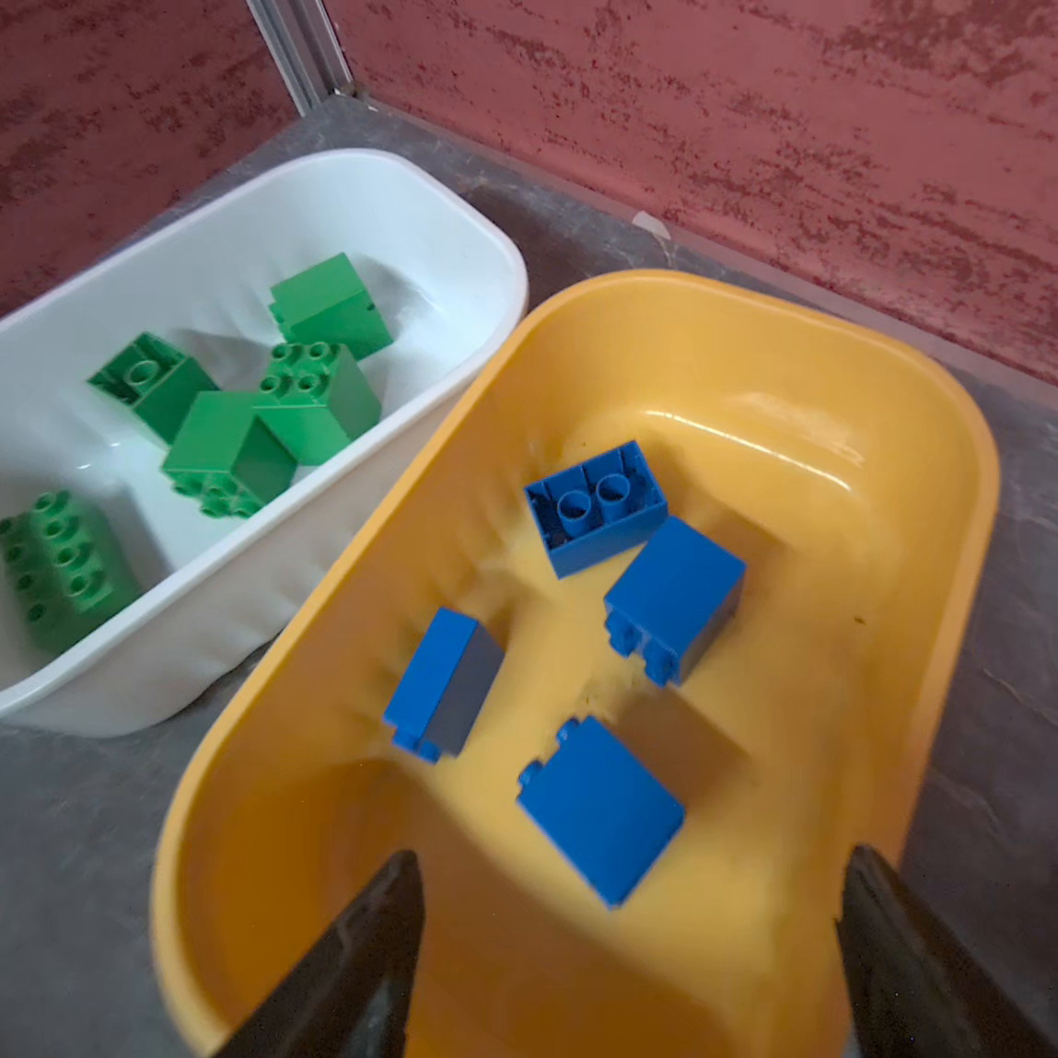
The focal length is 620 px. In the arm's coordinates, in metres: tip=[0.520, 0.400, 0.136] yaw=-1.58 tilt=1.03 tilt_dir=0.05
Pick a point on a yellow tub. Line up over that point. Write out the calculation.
Yellow tub: pixel (820, 450)
Going straight down, the gripper lands at: (652, 922)
Gap right in the picture: about 0.073 m
Gap up in the picture: about 0.151 m
Picture right, in the arm's axes = (cos(yaw), sin(yaw)) = (cos(-1.58), sin(-1.58)) = (-0.009, -1.000)
Picture up, in the arm's axes = (-sin(yaw), cos(yaw)) = (1.000, -0.009)
Move = gap right * picture right + gap up * picture up = 0.073 * (-0.009, -1.000) + 0.151 * (1.000, -0.009) = (0.150, -0.074) m
Target = tip + move = (0.520, 0.400) + (0.150, -0.074) = (0.670, 0.326) m
Length of the move = sqrt(0.150^2 + (-0.074)^2) = 0.167 m
Lined up before the move (within 0.02 m)? 0.167 >= 0.02, so no
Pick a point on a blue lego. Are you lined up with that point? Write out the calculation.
Blue lego: pixel (606, 811)
Going straight down, the gripper lands at: (652, 922)
Gap right in the picture: about -0.010 m
Gap up in the picture: about 0.024 m
Picture right, in the arm's axes = (cos(yaw), sin(yaw)) = (cos(-1.58), sin(-1.58)) = (-0.009, -1.000)
Picture up, in the arm's axes = (-sin(yaw), cos(yaw)) = (1.000, -0.009)
Move = gap right * picture right + gap up * picture up = -0.010 * (-0.009, -1.000) + 0.024 * (1.000, -0.009) = (0.024, 0.010) m
Target = tip + move = (0.520, 0.400) + (0.024, 0.010) = (0.544, 0.410) m
Length of the move = sqrt(0.024^2 + 0.010^2) = 0.026 m
Lined up (within 0.02 m)? 0.026 >= 0.02, so no
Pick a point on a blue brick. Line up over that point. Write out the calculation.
Blue brick: pixel (673, 596)
Going straight down, the gripper lands at: (652, 922)
Gap right in the picture: about 0.011 m
Gap up in the picture: about 0.085 m
Picture right, in the arm's axes = (cos(yaw), sin(yaw)) = (cos(-1.58), sin(-1.58)) = (-0.009, -1.000)
Picture up, in the arm's axes = (-sin(yaw), cos(yaw)) = (1.000, -0.009)
Move = gap right * picture right + gap up * picture up = 0.011 * (-0.009, -1.000) + 0.085 * (1.000, -0.009) = (0.085, -0.012) m
Target = tip + move = (0.520, 0.400) + (0.085, -0.012) = (0.605, 0.388) m
Length of the move = sqrt(0.085^2 + (-0.012)^2) = 0.086 m
Lined up before the move (within 0.02 m)? 0.086 >= 0.02, so no
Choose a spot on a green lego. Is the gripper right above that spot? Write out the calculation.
Green lego: pixel (323, 308)
Going straight down, the gripper lands at: (652, 922)
Gap right in the picture: about -0.141 m
Gap up in the picture: about 0.227 m
Picture right, in the arm's axes = (cos(yaw), sin(yaw)) = (cos(-1.58), sin(-1.58)) = (-0.009, -1.000)
Picture up, in the arm's axes = (-sin(yaw), cos(yaw)) = (1.000, -0.009)
Move = gap right * picture right + gap up * picture up = -0.141 * (-0.009, -1.000) + 0.227 * (1.000, -0.009) = (0.228, 0.139) m
Target = tip + move = (0.520, 0.400) + (0.228, 0.139) = (0.748, 0.539) m
Length of the move = sqrt(0.228^2 + 0.139^2) = 0.267 m
Lined up (within 0.02 m)? 0.267 >= 0.02, so no
